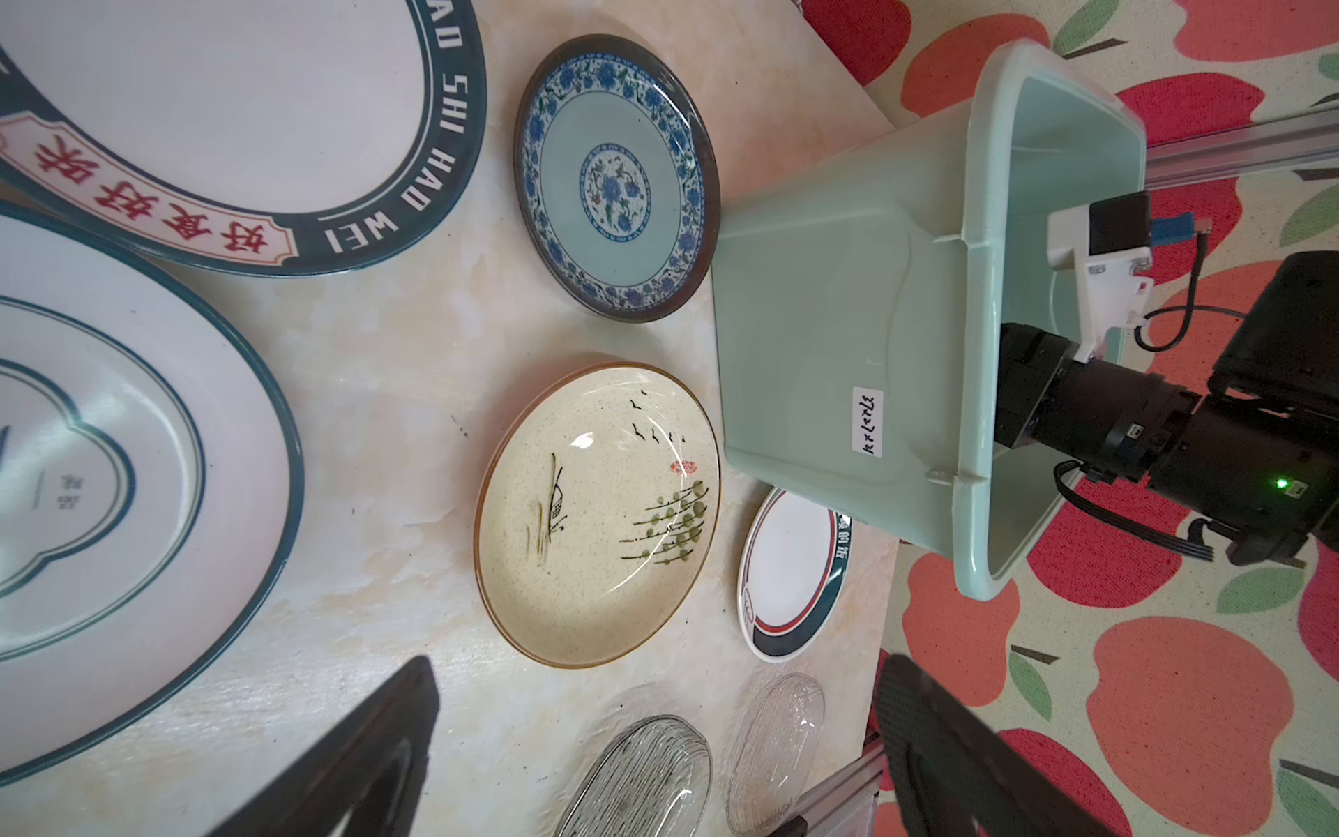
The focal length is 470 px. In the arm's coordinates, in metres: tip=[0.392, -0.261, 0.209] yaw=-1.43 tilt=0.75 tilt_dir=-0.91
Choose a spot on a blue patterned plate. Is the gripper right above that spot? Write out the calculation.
Blue patterned plate: pixel (616, 161)
Spot straight below the gripper: (415, 478)
Offset right in the image ≈ 0.122 m
Offset up in the image ≈ 0.173 m
Image right, in the arm's axes = (cos(yaw), sin(yaw)) = (cos(-1.43), sin(-1.43)) = (0.140, -0.990)
Image up, in the arm's axes = (-sin(yaw), cos(yaw)) = (0.990, 0.140)
Move = offset right × image right + offset up × image up = 0.122 × (0.140, -0.990) + 0.173 × (0.990, 0.140) = (0.188, -0.097) m
Target = tip + move = (0.392, -0.261) + (0.188, -0.097) = (0.580, -0.358) m
Length of the move = √(0.188² + (-0.097)²) = 0.212 m
Lined up (within 0.02 m)? 0.212 ≥ 0.02, so no
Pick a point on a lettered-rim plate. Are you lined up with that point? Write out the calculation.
Lettered-rim plate: pixel (286, 234)
Spot straight below the gripper: (415, 478)
Offset right in the image ≈ -0.045 m
Offset up in the image ≈ 0.107 m
Image right, in the arm's axes = (cos(yaw), sin(yaw)) = (cos(-1.43), sin(-1.43)) = (0.140, -0.990)
Image up, in the arm's axes = (-sin(yaw), cos(yaw)) = (0.990, 0.140)
Move = offset right × image right + offset up × image up = -0.045 × (0.140, -0.990) + 0.107 × (0.990, 0.140) = (0.100, 0.060) m
Target = tip + move = (0.392, -0.261) + (0.100, 0.060) = (0.492, -0.201) m
Length of the move = √(0.100² + 0.060²) = 0.117 m
Lined up (within 0.02 m)? 0.117 ≥ 0.02, so no
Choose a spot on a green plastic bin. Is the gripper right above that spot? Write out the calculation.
Green plastic bin: pixel (876, 263)
Spot straight below the gripper: (415, 478)
Offset right in the image ≈ 0.179 m
Offset up in the image ≈ 0.101 m
Image right, in the arm's axes = (cos(yaw), sin(yaw)) = (cos(-1.43), sin(-1.43)) = (0.140, -0.990)
Image up, in the arm's axes = (-sin(yaw), cos(yaw)) = (0.990, 0.140)
Move = offset right × image right + offset up × image up = 0.179 × (0.140, -0.990) + 0.101 × (0.990, 0.140) = (0.125, -0.163) m
Target = tip + move = (0.392, -0.261) + (0.125, -0.163) = (0.517, -0.424) m
Length of the move = √(0.125² + (-0.163)²) = 0.205 m
Lined up (within 0.02 m)? 0.205 ≥ 0.02, so no
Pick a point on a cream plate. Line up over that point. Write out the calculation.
Cream plate: pixel (602, 483)
Spot straight below the gripper: (415, 478)
Offset right in the image ≈ 0.111 m
Offset up in the image ≈ -0.021 m
Image right, in the arm's axes = (cos(yaw), sin(yaw)) = (cos(-1.43), sin(-1.43)) = (0.140, -0.990)
Image up, in the arm's axes = (-sin(yaw), cos(yaw)) = (0.990, 0.140)
Move = offset right × image right + offset up × image up = 0.111 × (0.140, -0.990) + (-0.021) × (0.990, 0.140) = (-0.005, -0.113) m
Target = tip + move = (0.392, -0.261) + (-0.005, -0.113) = (0.387, -0.374) m
Length of the move = √((-0.005)² + (-0.113)²) = 0.113 m
Lined up before moving (within 0.02 m)? 0.113 ≥ 0.02, so no
